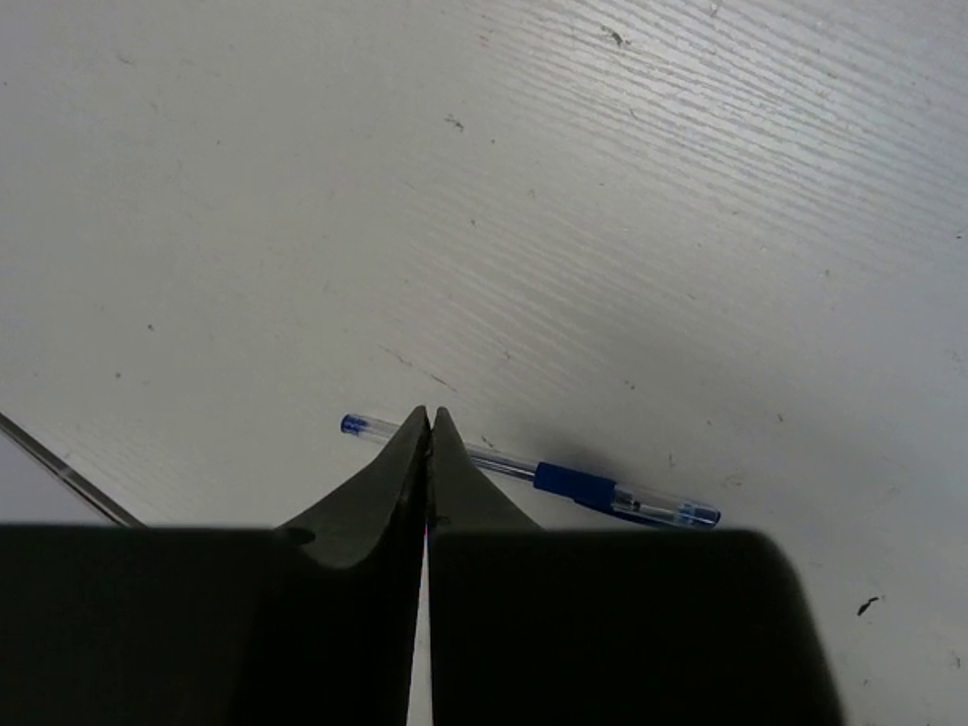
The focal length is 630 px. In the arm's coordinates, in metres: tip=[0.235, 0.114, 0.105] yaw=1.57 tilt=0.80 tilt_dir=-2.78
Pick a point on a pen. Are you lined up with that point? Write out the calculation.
Pen: at (642, 506)
Spot straight below the gripper: (527, 361)
Error right in the picture ≈ 0.045 m
Error up in the picture ≈ -0.051 m
Picture right, in the arm's axes = (cos(yaw), sin(yaw)) = (cos(1.57), sin(1.57)) = (0.001, 1.000)
Picture up, in the arm's axes = (-sin(yaw), cos(yaw)) = (-1.000, 0.001)
Move = error right × picture right + error up × picture up = 0.045 × (0.001, 1.000) + (-0.051) × (-1.000, 0.001) = (0.051, 0.045) m
Goal = tip + move = (0.235, 0.114) + (0.051, 0.045) = (0.286, 0.159) m
Distance to move = √(0.051² + 0.045²) = 0.068 m
Lined up (within 0.02 m)? 0.068 ≥ 0.02, so no
